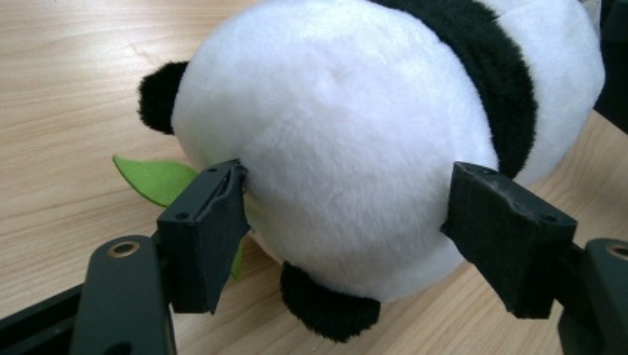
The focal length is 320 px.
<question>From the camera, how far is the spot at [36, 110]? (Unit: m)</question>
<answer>0.179 m</answer>
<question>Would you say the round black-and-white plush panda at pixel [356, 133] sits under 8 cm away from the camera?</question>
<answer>No</answer>
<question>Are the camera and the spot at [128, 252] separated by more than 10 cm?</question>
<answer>No</answer>
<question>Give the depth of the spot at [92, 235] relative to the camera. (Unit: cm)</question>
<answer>14.9 cm</answer>
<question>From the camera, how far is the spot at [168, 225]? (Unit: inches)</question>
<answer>2.7 in</answer>
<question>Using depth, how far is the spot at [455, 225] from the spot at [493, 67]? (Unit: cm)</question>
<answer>7.0 cm</answer>
